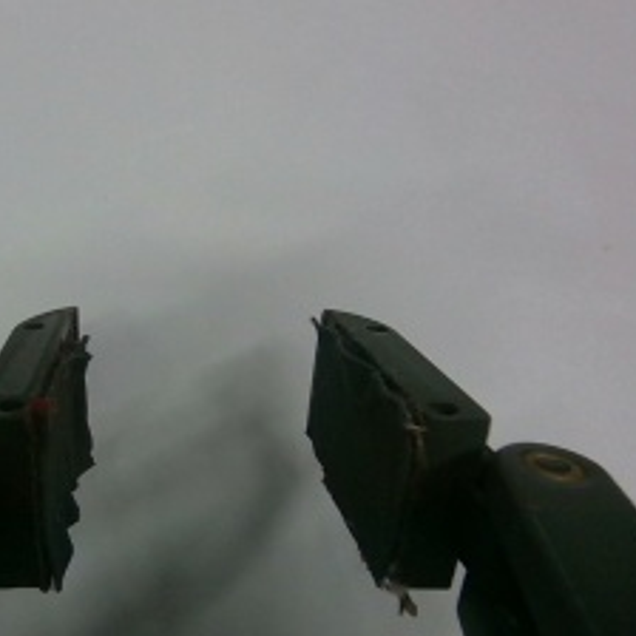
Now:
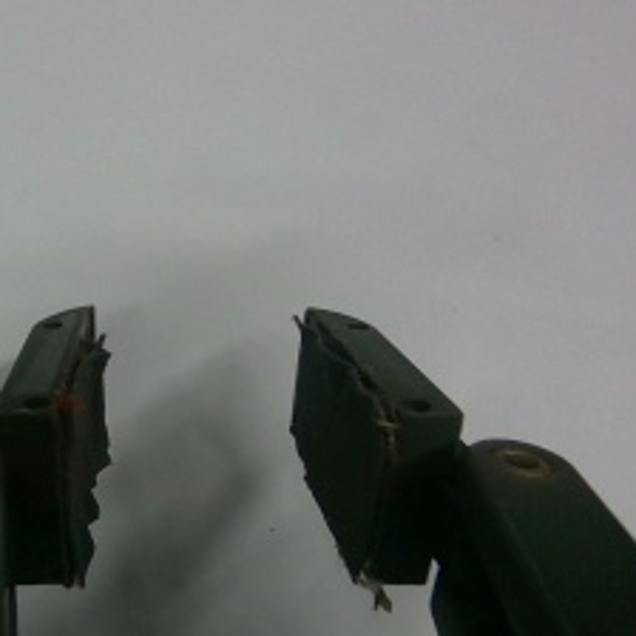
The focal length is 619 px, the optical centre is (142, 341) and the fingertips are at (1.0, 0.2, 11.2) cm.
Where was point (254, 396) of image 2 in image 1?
[281, 398]
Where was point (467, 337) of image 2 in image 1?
[528, 345]
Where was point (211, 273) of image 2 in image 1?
[241, 277]
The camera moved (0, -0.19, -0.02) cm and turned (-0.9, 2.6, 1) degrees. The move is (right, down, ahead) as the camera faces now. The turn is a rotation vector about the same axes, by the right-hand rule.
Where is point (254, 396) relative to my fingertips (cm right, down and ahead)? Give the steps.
Same point in image 1: (281, 398)
Lens distortion: small
Without the rotation = (281, 398) rotated by (0.9, -2.6, -1) degrees = (252, 386)
Shift in y = 386 - 396 = -10 px
Pixels from centre = 386 - 341 = 45 px
Depth = (focal length * move down - pixels from centre * move ahead) / shift = (619 * (-0.19) - 45 * (-0.02)) / (-10) = (-117.61 - (-0.9)) / (-10) = -116.71 / (-10) = 11.7 cm
Right of the camera = (x - centre x) * depth / focal length = (254 - 142) * 11.7 / 619 = 2.1 cm
Down from the camera = (y - centre y) * depth / focal length = (396 - 341) * 11.7 / 619 = 1.0 cm
Offset = (right, down, depth) - fingertips = (2.1, 1.0, 11.7) - (1.0, 0.2, 11.2) = (1.1, 0.8, 0.5) cm
Would the fingertips close on that exact spot? yes
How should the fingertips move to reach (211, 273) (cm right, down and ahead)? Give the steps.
Same point in image 1: (241, 277)
Lens distortion: small
Without the rotation = (241, 277) rotated by (0.9, -2.6, -1) degrees = (211, 266)
Shift in y = 266 - 273 = -7 px, too small to triangulate
Depth: about 13.8 cm
Right of the camera = (x - centre x) * depth / focal length = (211 - 142) * 13.8 / 619 = 1.5 cm
Down from the camera = (y - centre y) * depth / focal length = (273 - 341) * 13.8 / 619 = -1.5 cm
Offset = (right, down, depth) - fingertips = (1.5, -1.5, 13.8) - (1.0, 0.2, 11.2) = (0.5, -1.7, 2.6) cm
Would the fingertips close on that exact spot? no
